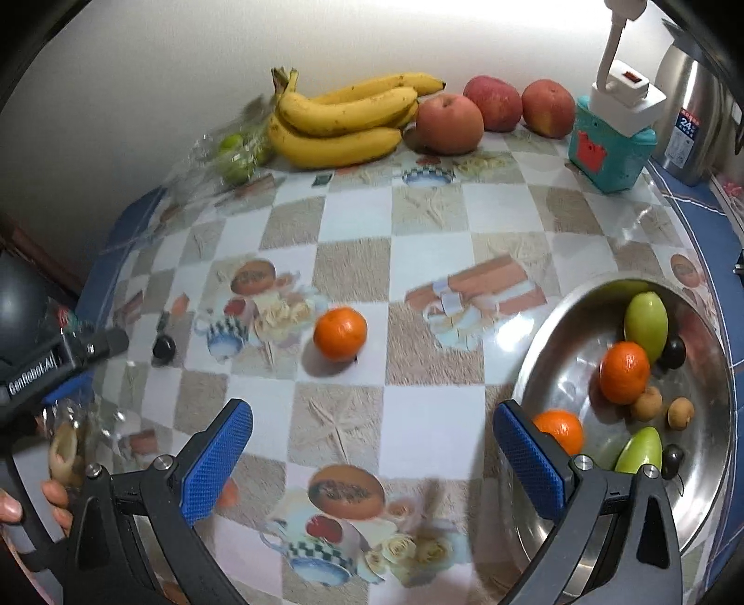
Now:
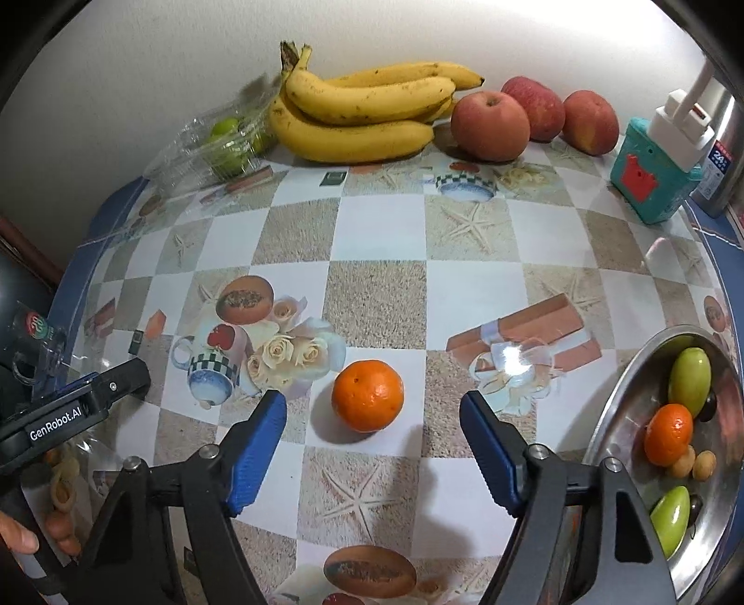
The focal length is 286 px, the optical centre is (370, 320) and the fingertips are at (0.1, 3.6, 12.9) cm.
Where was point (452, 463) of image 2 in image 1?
[410, 390]
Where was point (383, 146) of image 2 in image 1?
[359, 150]
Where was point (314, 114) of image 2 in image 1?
[302, 129]
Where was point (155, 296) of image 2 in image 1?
[179, 283]
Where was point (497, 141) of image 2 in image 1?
[451, 136]
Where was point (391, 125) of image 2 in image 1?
[365, 132]
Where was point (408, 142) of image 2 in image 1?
[380, 145]
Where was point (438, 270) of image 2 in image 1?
[400, 242]
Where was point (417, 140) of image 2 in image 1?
[387, 143]
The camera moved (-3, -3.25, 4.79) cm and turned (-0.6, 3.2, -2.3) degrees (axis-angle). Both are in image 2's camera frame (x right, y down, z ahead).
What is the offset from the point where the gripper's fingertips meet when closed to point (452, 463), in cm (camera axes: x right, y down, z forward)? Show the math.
Match in image 1: (410, 390)
Lens distortion: too large to triangulate
Estimated depth ≈ 13.6 cm
Right of the camera ≈ 4.4 cm
Down from the camera ≈ 7.7 cm
From the fingertips = (right, down, depth) − fingertips = (4.4, 7.7, 13.6) − (0.1, 3.6, 12.9) = (4.3, 4.1, 0.7) cm
Between the fingers? no
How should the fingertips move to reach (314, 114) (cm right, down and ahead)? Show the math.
Match in image 1: (302, 129)
Lens distortion: too large to triangulate
Estimated depth ≈ 20.9 cm
Right of the camera ≈ -5.2 cm
Down from the camera ≈ -18.9 cm
From the fingertips = (right, down, depth) − fingertips = (-5.2, -18.9, 20.9) − (0.1, 3.6, 12.9) = (-5.3, -22.5, 8.0) cm
Between the fingers? no
